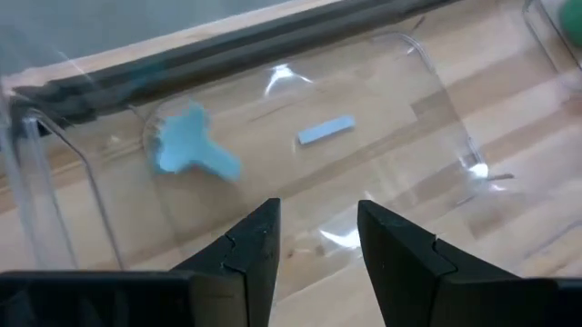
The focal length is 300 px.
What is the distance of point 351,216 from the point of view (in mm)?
208

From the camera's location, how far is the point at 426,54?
25.0cm

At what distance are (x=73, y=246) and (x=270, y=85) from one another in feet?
0.538

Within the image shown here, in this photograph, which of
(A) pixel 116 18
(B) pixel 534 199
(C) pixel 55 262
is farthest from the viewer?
(B) pixel 534 199

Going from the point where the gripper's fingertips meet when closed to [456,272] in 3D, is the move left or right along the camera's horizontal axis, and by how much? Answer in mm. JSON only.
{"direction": "right", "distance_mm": 23}

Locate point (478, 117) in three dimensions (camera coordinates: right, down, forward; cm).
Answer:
(15.6, -4.1, 24.5)

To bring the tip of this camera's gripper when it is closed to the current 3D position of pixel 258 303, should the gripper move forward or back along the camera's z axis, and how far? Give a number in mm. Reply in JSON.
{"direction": "back", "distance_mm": 39}

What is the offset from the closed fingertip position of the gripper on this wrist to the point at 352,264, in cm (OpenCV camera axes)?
(3.0, 4.8, 9.1)

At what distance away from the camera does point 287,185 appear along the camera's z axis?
0.673 ft

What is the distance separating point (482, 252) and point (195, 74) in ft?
0.808

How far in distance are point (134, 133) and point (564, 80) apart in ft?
1.214

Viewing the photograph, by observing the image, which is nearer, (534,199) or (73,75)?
(73,75)

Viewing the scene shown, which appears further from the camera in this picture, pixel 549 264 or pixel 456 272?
pixel 549 264

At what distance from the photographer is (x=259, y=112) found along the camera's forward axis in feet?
0.698

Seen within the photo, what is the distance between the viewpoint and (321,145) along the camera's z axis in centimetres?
21.6

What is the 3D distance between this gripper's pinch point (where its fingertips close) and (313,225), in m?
0.095

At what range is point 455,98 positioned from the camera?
0.245m

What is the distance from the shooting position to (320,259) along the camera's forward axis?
7.79 inches

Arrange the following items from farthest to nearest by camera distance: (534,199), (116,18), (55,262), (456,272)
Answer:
(534,199) → (116,18) → (55,262) → (456,272)

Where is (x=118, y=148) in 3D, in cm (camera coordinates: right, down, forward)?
(-11.4, -1.2, 19.1)

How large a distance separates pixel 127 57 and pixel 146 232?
0.115m

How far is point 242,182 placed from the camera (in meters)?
0.200

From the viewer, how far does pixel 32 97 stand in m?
0.176

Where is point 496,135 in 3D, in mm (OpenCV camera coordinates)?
(170, -26, 244)

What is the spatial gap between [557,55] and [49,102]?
41.7cm

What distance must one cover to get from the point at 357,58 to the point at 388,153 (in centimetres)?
8.1

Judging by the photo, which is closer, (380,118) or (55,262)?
(55,262)
